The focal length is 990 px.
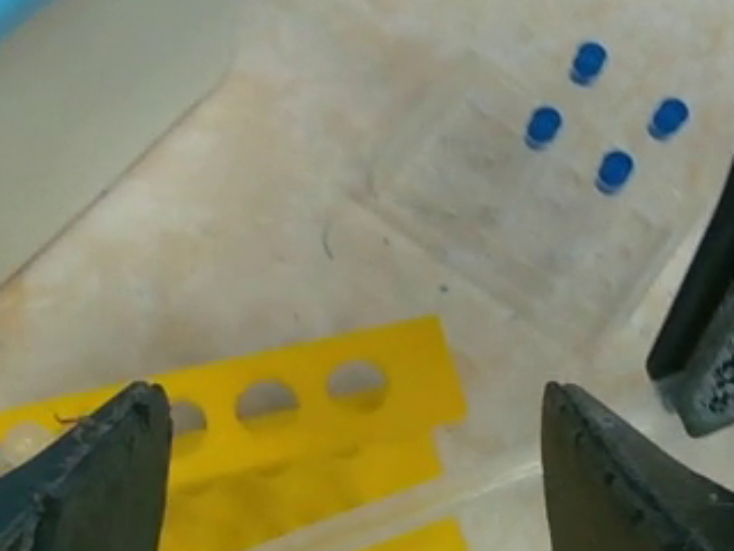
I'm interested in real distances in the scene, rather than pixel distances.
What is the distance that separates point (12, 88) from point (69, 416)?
0.114m

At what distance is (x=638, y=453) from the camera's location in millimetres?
113

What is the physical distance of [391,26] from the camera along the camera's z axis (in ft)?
1.700

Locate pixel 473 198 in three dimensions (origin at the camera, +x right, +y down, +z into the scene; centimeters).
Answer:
(5.1, -3.7, 48.1)

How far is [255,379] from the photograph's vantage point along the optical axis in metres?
0.343

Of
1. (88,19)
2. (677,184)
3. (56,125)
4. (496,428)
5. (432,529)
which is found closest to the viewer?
(88,19)

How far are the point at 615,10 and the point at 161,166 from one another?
255 mm

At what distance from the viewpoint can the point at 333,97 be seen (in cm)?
49.8

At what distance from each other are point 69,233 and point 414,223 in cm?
16.1

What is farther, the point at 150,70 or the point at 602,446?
the point at 150,70

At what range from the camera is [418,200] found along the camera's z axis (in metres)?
0.478

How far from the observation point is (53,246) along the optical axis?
0.455 metres

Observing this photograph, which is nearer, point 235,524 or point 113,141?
point 235,524

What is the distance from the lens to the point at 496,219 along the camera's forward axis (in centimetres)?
47.7

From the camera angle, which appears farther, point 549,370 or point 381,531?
point 549,370

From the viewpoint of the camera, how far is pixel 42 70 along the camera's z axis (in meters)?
0.346

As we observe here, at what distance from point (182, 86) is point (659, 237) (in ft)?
0.781

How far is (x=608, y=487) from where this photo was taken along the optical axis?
10.8 centimetres

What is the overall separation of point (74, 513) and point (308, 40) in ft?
1.444

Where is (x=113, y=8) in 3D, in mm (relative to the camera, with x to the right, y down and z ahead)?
(-92, -97, 358)

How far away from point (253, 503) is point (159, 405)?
0.277m

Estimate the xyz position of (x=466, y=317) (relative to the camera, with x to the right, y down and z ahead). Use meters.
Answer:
(0.046, 0.019, 0.456)

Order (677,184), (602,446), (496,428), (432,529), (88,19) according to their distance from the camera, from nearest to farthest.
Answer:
(602,446), (88,19), (432,529), (496,428), (677,184)
